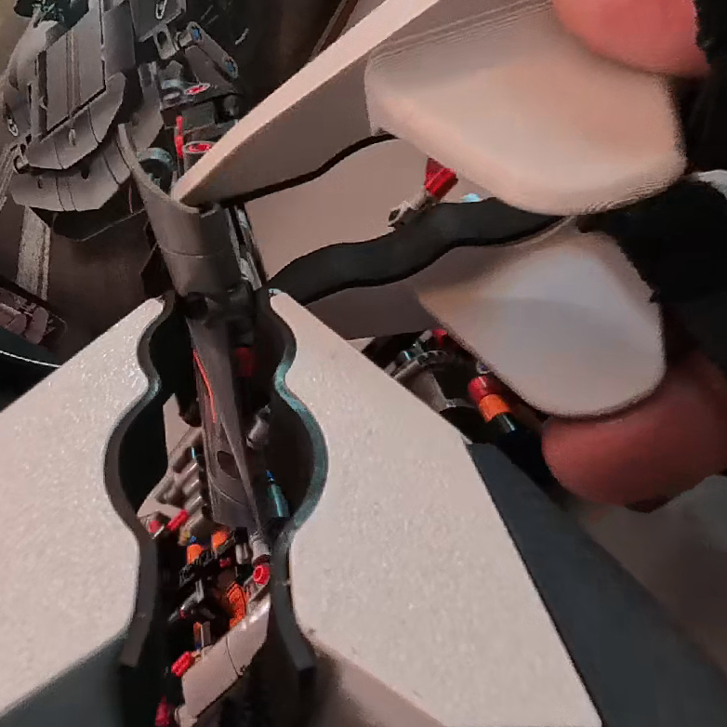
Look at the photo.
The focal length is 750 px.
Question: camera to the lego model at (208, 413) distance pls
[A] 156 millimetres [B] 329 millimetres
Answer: A

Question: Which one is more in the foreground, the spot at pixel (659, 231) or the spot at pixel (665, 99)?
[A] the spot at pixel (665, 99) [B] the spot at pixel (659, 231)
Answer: A

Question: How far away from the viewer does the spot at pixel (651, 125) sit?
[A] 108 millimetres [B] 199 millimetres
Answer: A

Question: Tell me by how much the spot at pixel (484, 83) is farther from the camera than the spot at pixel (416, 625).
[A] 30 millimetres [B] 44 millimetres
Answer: B

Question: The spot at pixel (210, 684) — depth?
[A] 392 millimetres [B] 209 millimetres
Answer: B

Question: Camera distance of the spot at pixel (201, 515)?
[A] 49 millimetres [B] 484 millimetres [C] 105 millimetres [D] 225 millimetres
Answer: D

